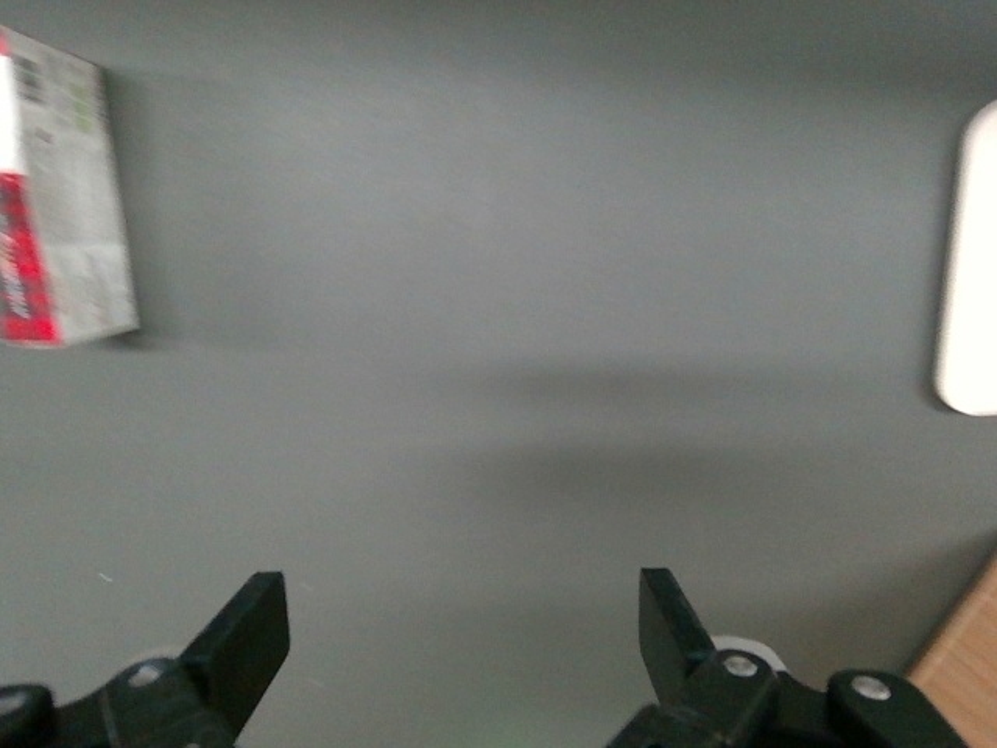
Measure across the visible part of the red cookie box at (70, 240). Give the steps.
Actual size ≈ 22.0 cm
Endpoints: (70, 55), (70, 345)
Size in pixels = 345 − 55 = 290 px
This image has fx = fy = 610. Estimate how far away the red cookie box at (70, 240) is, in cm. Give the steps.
Distance from the camera = focal length × actual size / size in pixels = 610 × 22.0 / 290 = 46.3 cm
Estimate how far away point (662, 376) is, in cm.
53.3
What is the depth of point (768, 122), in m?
0.49
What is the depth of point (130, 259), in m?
0.52
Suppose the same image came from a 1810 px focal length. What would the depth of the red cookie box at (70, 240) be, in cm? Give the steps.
Distance from the camera = focal length × actual size / size in pixels = 1810 × 22.0 / 290 = 137.3 cm
